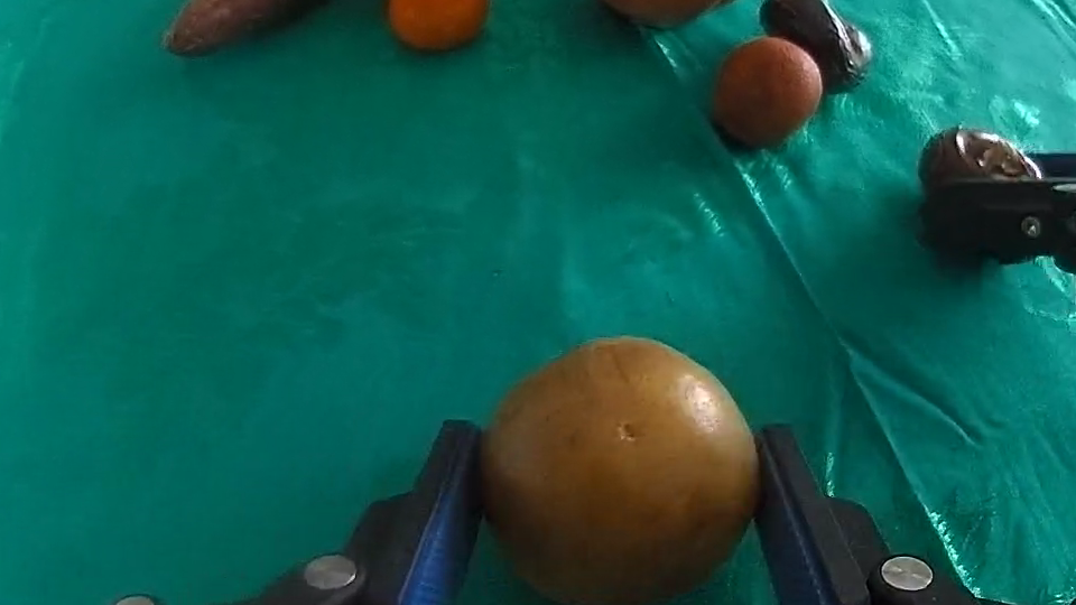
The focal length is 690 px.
* **the round yellow-brown fruit at <619, 463> measured width (cm):** 4.4
* **nearest to cam (the round yellow-brown fruit at <619, 463>|the dark wrinkled fruit at <792, 14>):** round yellow-brown fruit
* **the brown-green round fruit at <768, 84> depth (from camera) (cm):** 18.1
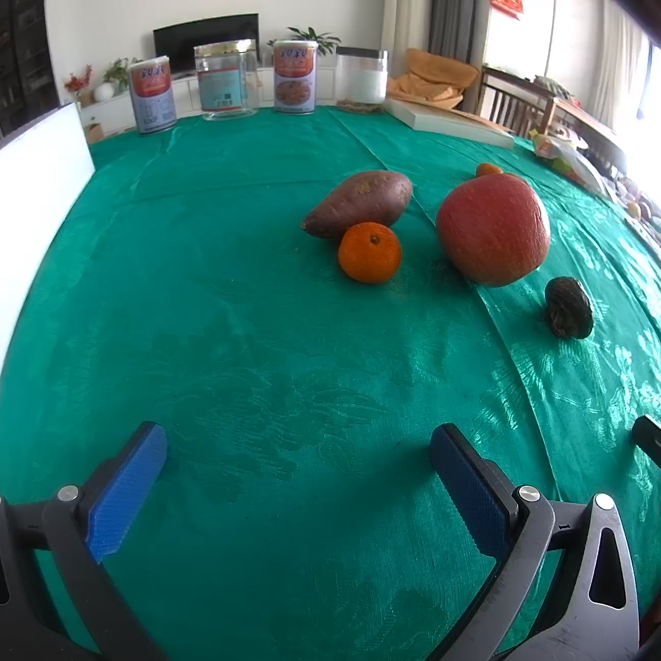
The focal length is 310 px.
* **the small orange at <370, 248> measured width (cm):** 3.1
* **the dark wrinkled fruit at <557, 295> depth (from camera) (cm):** 13.6
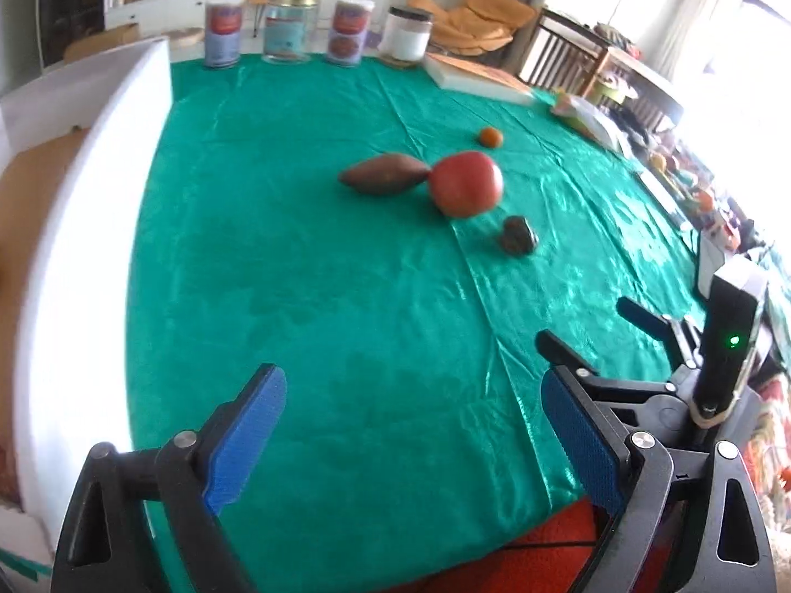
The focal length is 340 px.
* **the white-filled jar at <408, 25> depth (from camera) (cm):** 48.1
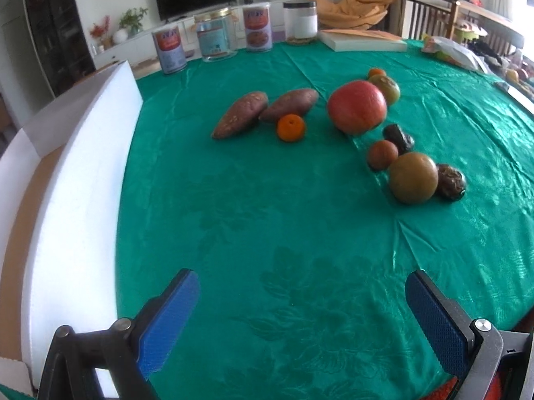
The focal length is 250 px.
* **the tiny orange at <292, 127> depth (from camera) (cm):** 26.8
